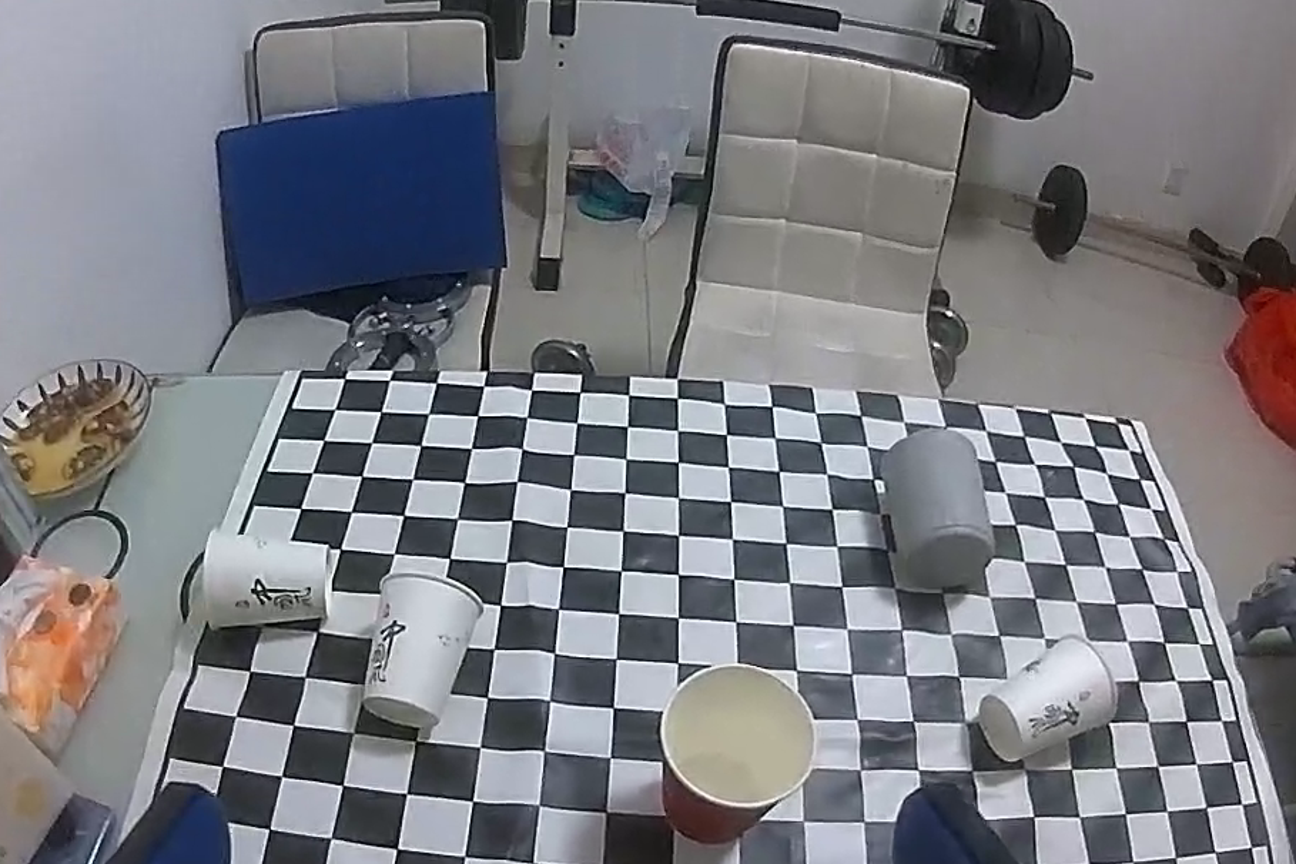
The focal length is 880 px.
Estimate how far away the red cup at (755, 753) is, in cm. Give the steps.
True size ≈ 8.9 cm
Edge pixels: (662, 755), (813, 752)
Apparent size = sqrt((813 - 662)^2 + (755 - 752)^2) = 151 px
Depth = focal length * true size / apparent size = 880 * 8.9 / 151 = 51.9 cm
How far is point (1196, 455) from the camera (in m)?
1.841
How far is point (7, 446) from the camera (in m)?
0.761
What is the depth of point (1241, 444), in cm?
187.9
